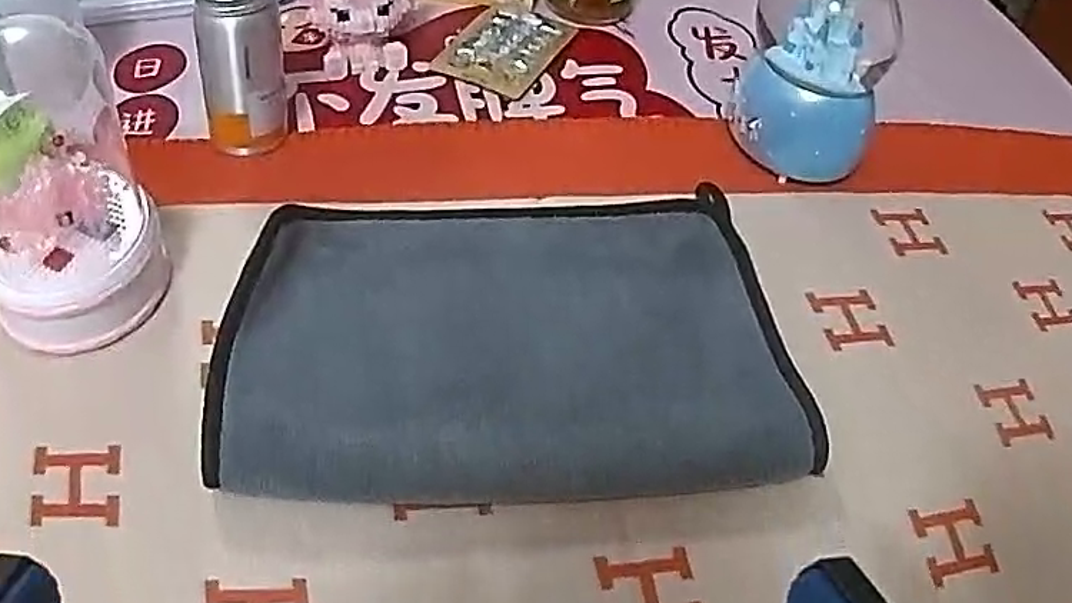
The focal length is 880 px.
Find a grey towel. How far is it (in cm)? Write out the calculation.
Location: (462, 352)
Opposite edges: (211, 363), (780, 338)
Size in pixels = √((780 − 211)² + (363 − 338)²) = 570 px
Actual size ≈ 29.6 cm
Depth = focal length × actual size ÷ size in pixels = 880 × 29.6 ÷ 570 = 45.7 cm
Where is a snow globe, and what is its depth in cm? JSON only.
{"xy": [804, 107], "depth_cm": 51.0}
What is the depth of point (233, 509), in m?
0.40
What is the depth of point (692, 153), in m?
0.57
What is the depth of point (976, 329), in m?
0.47
